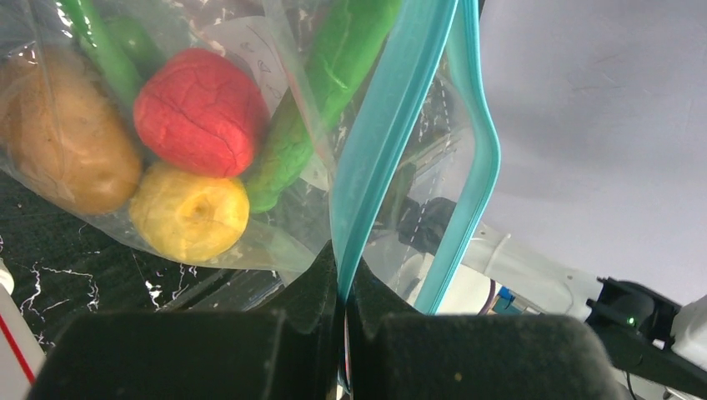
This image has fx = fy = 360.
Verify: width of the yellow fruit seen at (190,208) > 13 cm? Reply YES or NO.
NO

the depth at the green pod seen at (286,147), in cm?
21.8 cm

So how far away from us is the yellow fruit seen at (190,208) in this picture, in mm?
220 mm

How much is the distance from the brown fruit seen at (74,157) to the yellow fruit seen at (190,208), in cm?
6.7 cm

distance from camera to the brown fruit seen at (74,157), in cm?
19.9 cm

